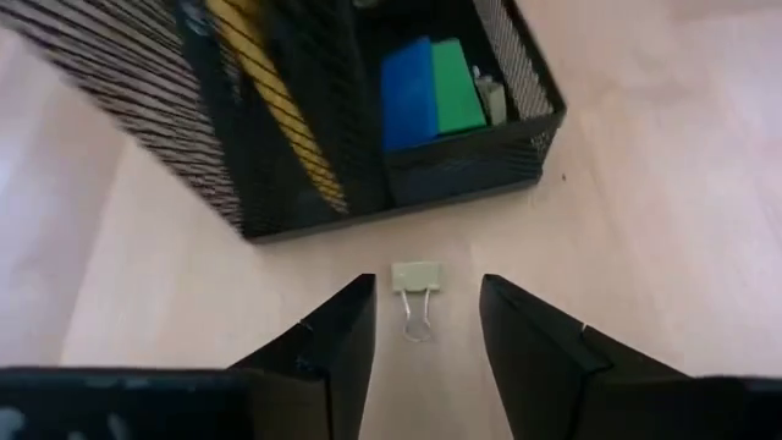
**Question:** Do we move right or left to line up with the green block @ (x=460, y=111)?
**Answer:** That's right.

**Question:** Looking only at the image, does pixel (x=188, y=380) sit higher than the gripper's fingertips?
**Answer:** No.

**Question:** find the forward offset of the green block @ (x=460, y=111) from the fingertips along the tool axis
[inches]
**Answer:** About 2.2 inches.

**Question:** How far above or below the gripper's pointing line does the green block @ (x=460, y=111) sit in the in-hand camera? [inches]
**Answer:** Go 1.8 inches up.

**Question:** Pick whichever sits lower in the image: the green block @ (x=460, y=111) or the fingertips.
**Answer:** The fingertips are lower in the image.

